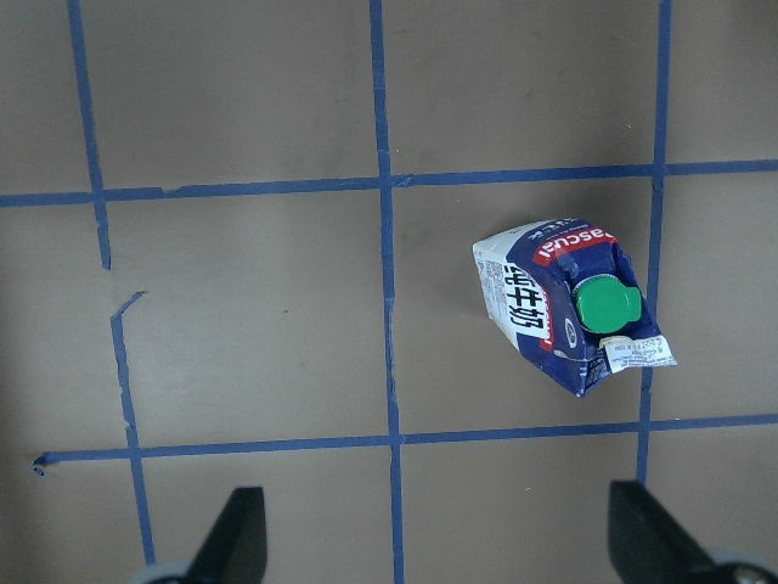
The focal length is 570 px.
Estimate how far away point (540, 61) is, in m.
0.467
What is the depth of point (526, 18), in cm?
46.0
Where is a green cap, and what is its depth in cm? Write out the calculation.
Position in the image: (609, 304)
Opposite edges: (576, 304), (641, 304)
Span in the image = 641 - 576 = 65 px
Actual span ≈ 3.5 cm
Distance = focal length × actual span / span in the image = 570 × 3.5 / 65 = 30.7 cm
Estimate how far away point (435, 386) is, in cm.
52.2
